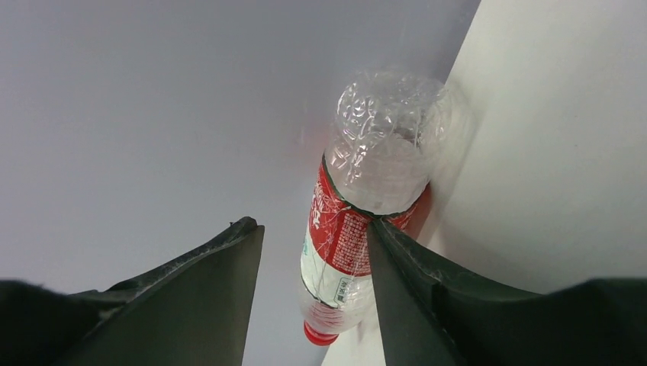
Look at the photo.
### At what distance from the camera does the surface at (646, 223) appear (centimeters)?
5.4 centimeters

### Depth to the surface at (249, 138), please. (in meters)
0.198 meters

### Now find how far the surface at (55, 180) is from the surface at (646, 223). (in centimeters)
29.6 centimeters

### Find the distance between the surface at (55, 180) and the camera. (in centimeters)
22.8 centimeters

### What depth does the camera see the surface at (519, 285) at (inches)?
3.2 inches

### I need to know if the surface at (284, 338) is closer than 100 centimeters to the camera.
Yes

